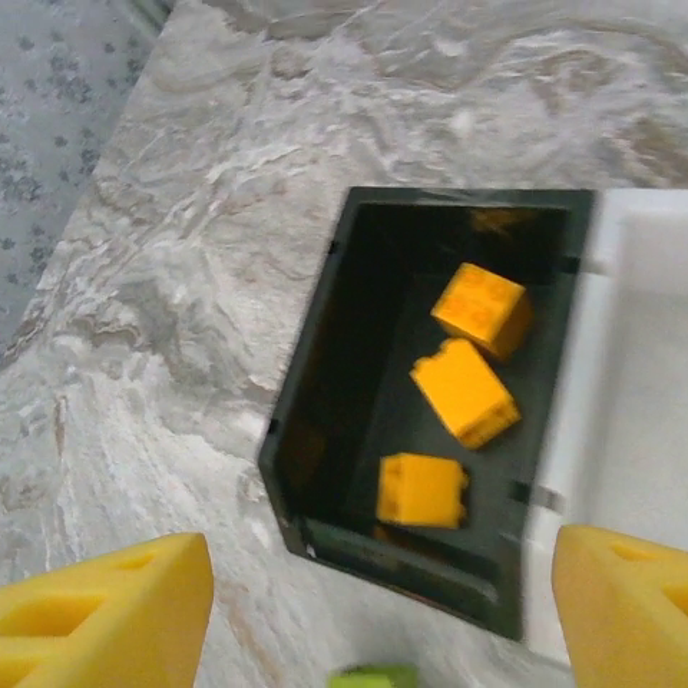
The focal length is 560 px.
Q: Can you tell me whether the yellow brick at pixel (457, 383) or the black bin at pixel (350, 407) is smaller in real life? Return JSON.
A: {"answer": "yellow brick"}
Q: Is the orange-yellow lego at pixel (420, 486) less than 0.095 m wide? Return JSON.
A: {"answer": true}
Q: State whether the yellow brick at pixel (457, 383) lies to the right or left of the black bin at pixel (350, 407) as seen in the image. Return JSON.
A: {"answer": "right"}
